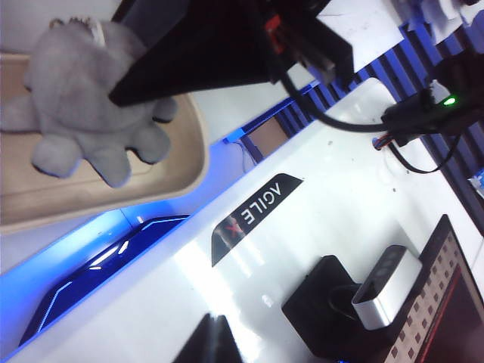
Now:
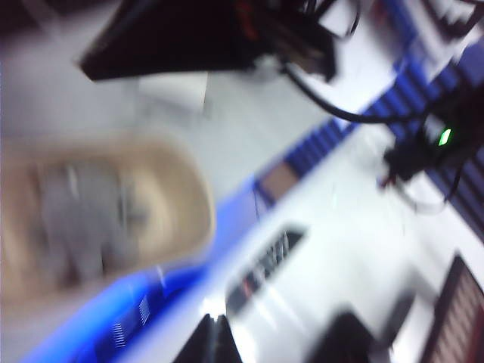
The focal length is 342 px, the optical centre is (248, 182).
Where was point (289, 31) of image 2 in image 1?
moved
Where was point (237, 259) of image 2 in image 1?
[229, 200]
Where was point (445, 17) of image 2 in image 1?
out of view
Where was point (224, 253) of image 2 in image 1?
[217, 193]
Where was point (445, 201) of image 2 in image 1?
[437, 169]
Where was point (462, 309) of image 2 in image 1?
[443, 269]
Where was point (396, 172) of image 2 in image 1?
[392, 135]
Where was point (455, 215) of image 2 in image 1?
[444, 182]
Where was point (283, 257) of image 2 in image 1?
[274, 203]
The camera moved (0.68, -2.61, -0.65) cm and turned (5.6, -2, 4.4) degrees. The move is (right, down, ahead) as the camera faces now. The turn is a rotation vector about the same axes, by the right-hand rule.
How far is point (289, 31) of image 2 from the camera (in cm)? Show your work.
In image 1: it moved, so can't triangulate
Estimated depth ≈ 15.3 cm
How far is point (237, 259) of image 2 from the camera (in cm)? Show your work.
In image 1: (229, 200)
Lens distortion: small
Without the rotation = (229, 200) rotated by (-5.6, 2, -4.4) degrees = (244, 235)
Parallax in y = 235 - 259 = -24 px
Pixels from centre = 235 - 182 = 53 px
Depth = (focal length × move down - pixels from centre × move ahead) / parallax = (342 × (-2.61) - 53 × (-0.65)) / (-24) = (-892.62 - (-34.45)) / (-24) = -858.17 / (-24) = 35.8 cm
